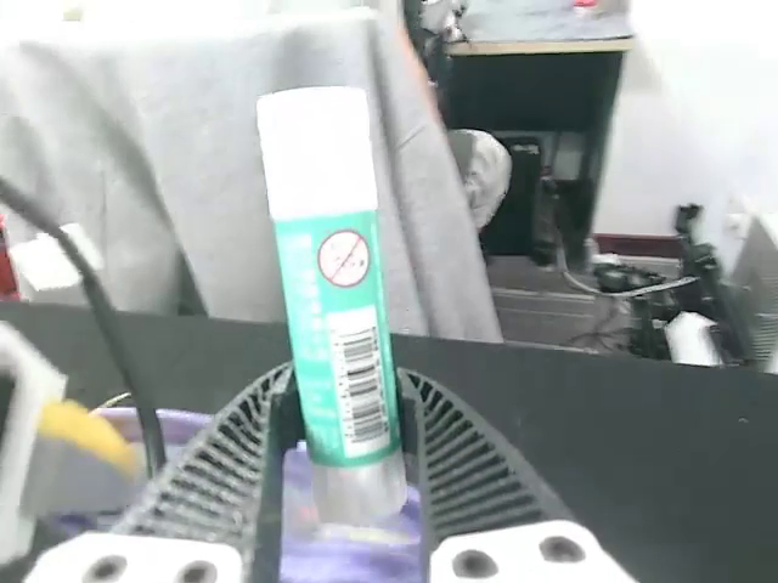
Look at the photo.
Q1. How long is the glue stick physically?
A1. 9.3 centimetres

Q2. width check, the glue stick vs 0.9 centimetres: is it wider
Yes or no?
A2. Yes

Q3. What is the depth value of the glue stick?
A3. 11.3 centimetres

